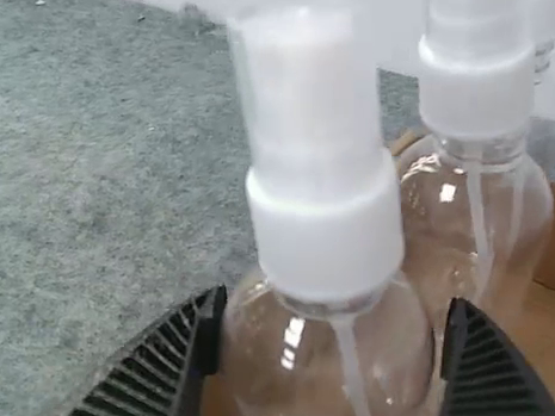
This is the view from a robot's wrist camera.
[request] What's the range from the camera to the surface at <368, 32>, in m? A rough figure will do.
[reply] Close to 0.37 m.
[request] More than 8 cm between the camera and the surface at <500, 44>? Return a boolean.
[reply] True
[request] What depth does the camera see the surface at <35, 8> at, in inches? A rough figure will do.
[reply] Depth: 18 in.
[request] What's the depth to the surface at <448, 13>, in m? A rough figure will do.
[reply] Roughly 0.10 m.
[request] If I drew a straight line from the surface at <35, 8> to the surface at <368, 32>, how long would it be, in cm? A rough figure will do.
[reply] Close to 29 cm.
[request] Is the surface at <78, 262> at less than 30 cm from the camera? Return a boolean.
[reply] True
